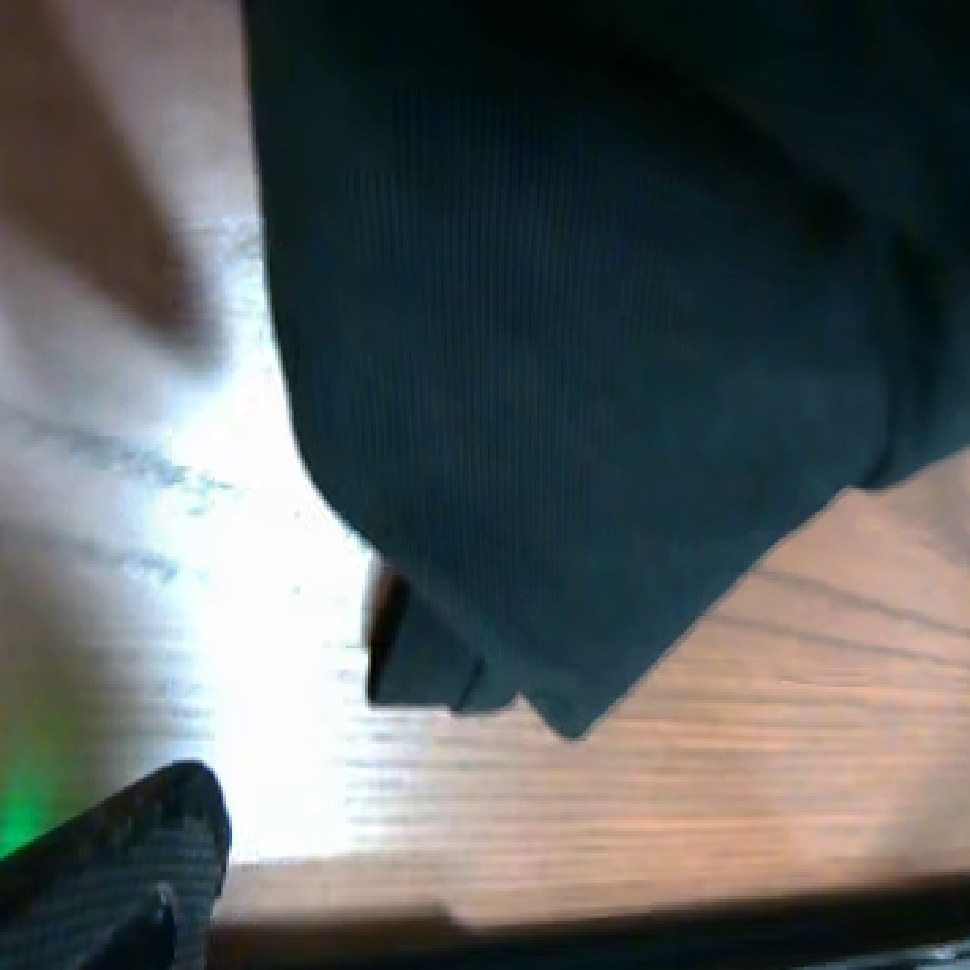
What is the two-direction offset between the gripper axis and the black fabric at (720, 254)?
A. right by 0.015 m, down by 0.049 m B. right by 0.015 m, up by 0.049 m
B
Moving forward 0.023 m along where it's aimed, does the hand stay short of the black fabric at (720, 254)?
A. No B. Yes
B
